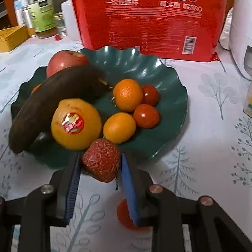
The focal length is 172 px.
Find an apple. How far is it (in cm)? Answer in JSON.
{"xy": [66, 60], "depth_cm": 22.6}
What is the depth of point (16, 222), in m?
0.063
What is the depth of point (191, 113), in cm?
21.3
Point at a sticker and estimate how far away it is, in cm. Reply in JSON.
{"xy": [76, 125], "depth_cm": 15.8}
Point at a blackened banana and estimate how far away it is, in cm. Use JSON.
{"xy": [55, 98], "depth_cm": 17.8}
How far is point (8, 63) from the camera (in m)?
0.388
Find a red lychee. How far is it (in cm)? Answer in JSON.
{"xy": [100, 165], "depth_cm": 11.0}
